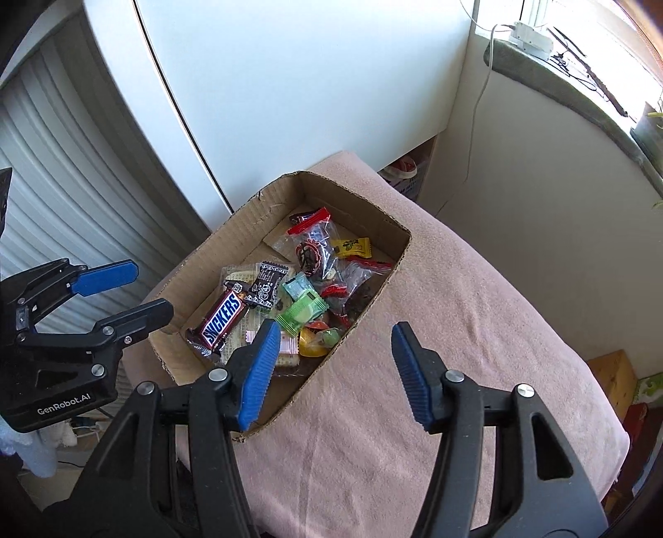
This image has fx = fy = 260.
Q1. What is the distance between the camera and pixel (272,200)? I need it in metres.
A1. Around 0.297 m

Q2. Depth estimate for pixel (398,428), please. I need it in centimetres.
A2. Around 21.3 cm

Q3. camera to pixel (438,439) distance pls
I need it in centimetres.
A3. Around 20.1 cm

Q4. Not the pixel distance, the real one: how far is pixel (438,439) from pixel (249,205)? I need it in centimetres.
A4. Around 33.0 cm

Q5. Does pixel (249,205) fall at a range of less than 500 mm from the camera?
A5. Yes

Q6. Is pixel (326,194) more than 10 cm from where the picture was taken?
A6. Yes

